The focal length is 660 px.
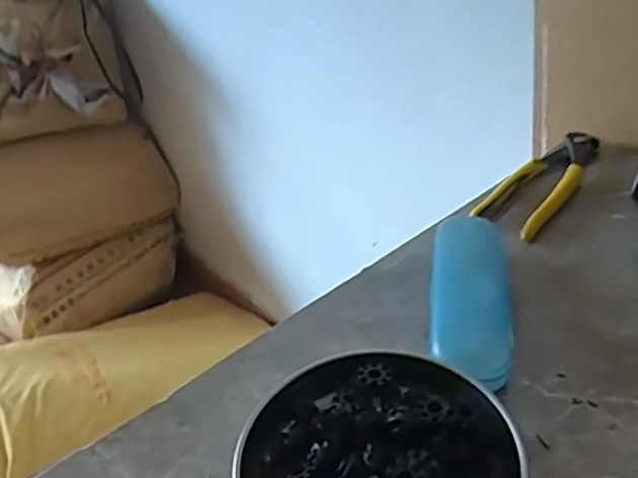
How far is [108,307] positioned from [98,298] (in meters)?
0.038

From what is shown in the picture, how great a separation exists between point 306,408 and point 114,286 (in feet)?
4.286

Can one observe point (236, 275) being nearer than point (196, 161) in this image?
No

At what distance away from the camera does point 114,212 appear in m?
1.526

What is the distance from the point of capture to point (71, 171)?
146.0cm

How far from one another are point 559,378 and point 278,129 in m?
1.406

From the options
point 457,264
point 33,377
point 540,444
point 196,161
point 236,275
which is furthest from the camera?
point 236,275

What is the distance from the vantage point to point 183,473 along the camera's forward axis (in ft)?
1.200

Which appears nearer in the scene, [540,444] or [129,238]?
[540,444]

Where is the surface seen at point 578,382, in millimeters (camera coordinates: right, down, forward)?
(153, 85, 392)

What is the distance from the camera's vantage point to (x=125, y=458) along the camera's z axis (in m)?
0.378

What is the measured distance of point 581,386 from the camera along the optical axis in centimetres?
39.1

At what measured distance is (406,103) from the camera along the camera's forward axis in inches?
73.66

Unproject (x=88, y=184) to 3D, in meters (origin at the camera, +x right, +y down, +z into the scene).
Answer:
(-0.513, -0.121, 1.481)

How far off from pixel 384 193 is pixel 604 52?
1236 millimetres

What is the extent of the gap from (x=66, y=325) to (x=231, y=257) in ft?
1.508

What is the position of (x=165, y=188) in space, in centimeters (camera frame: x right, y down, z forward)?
(-36.7, -12.0, 159.1)

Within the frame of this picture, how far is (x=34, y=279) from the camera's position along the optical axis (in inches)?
59.10

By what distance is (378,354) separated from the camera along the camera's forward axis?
1.262ft

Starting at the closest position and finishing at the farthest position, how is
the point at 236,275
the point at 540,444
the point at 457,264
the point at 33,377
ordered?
1. the point at 540,444
2. the point at 457,264
3. the point at 33,377
4. the point at 236,275

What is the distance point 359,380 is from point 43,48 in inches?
47.81

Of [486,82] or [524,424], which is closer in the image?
[524,424]

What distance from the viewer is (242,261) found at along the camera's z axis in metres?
1.803
